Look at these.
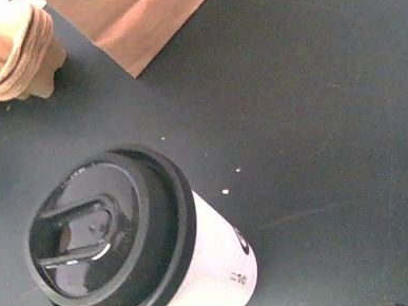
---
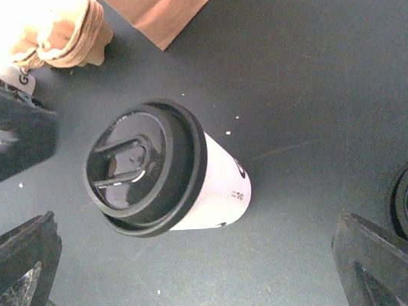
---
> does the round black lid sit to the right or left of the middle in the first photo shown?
left
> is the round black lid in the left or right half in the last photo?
left
